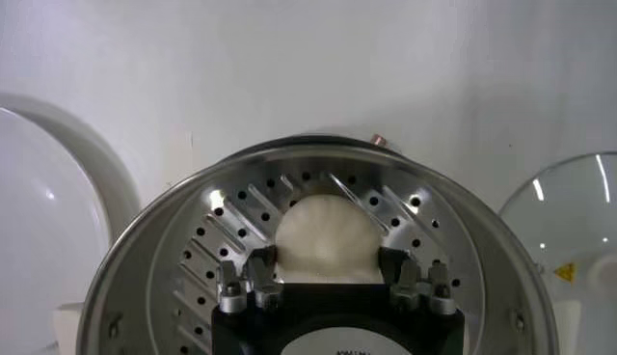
What's the camera depth reading for the point at x=522, y=308? A rough figure will do.
Answer:
8 in.
Of the two, the point at x=113, y=89 and the perforated tray seen at x=227, y=236, which one is farther back?
Answer:
The point at x=113, y=89.
Give the depth of the point at x=423, y=222 relative to the camera. A rough figure will do.
Answer:
10 in.
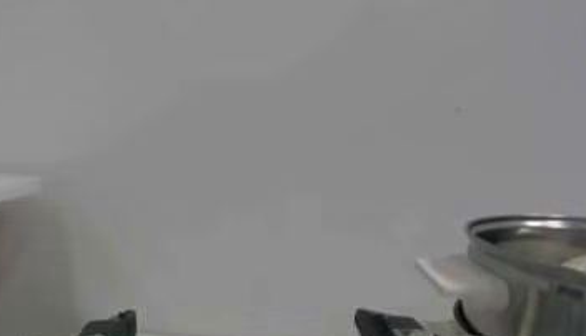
What's the camera depth reading for the point at x=402, y=113? A rough figure will do.
Answer:
28 in.
Give the depth of the point at x=395, y=59 relative to the camera. A rough figure will do.
Answer:
28 in.
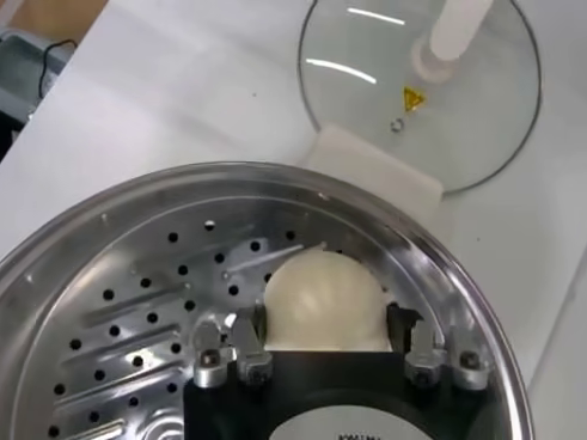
What's the camera depth reading for the tray seen at x=150, y=311? A rough figure will do.
Answer:
10 in.
Give the depth of the bun seen at x=322, y=301 relative to the camera. A rough figure will do.
Answer:
9 in.
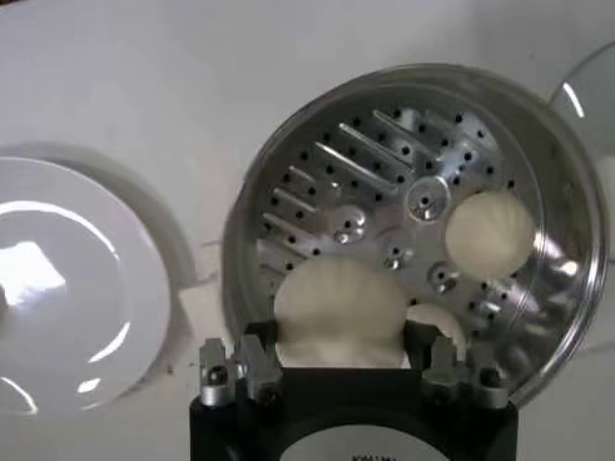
What's the camera depth reading for the steamer seen at x=581, y=252? A rough figure will do.
Answer:
13 in.
Give the depth of the point at x=564, y=264 relative to the camera. A rough figure will do.
Answer:
14 in.
